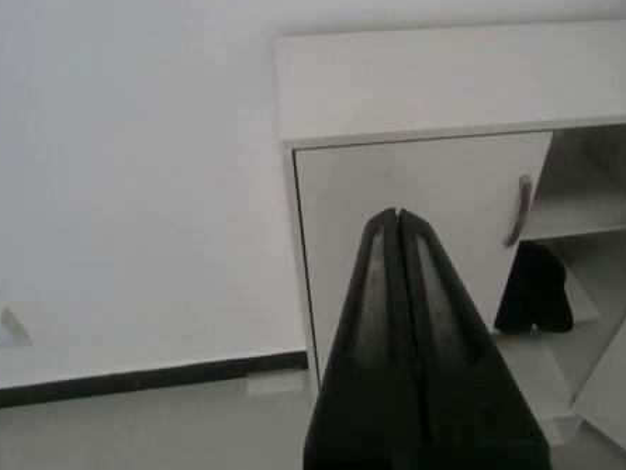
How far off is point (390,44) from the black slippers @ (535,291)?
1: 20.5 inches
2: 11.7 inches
1
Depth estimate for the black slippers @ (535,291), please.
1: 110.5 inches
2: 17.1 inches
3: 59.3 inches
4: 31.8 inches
4
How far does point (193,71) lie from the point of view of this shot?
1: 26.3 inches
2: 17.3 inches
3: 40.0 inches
1
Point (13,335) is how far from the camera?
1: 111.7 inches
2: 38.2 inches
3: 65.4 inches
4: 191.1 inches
2
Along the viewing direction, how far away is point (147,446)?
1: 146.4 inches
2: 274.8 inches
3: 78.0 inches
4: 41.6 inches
4
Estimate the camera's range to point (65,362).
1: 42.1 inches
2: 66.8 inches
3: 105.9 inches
1
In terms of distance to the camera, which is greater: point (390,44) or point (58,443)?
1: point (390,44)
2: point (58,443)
2
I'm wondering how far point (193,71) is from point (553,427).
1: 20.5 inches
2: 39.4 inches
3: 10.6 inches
2
